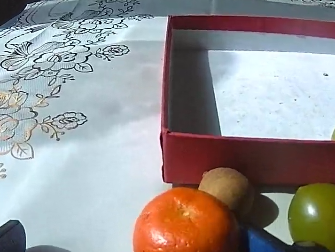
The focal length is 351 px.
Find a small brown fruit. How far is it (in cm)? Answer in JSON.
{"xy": [227, 188], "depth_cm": 15.2}
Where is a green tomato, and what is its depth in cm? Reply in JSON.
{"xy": [323, 217], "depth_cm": 12.7}
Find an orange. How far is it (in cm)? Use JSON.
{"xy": [186, 241], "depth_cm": 12.2}
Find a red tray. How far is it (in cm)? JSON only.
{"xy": [280, 160], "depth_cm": 16.3}
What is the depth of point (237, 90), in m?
0.26
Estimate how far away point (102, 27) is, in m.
0.40
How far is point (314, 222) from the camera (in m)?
0.13
